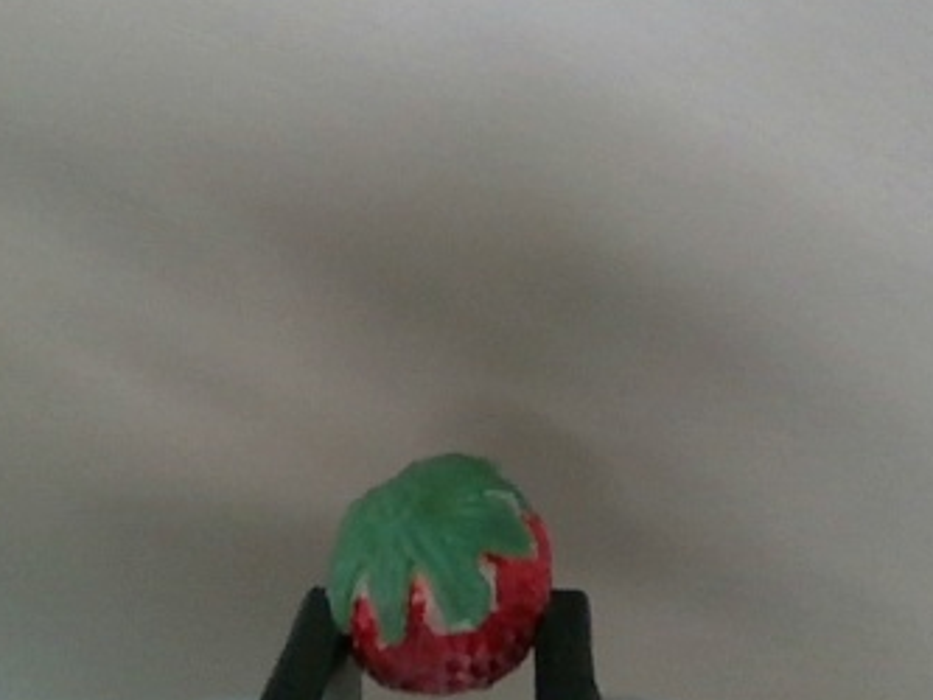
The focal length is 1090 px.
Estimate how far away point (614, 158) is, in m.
0.213
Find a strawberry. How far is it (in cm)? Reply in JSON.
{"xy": [441, 553], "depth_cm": 14.6}
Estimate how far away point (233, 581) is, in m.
0.233
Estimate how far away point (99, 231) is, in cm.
21.5
